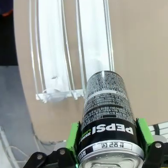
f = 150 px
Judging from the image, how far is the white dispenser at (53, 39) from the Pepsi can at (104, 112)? ~12.8 inches
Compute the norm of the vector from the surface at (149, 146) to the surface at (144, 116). Roughly 14.7 inches.
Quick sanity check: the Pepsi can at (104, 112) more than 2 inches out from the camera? yes
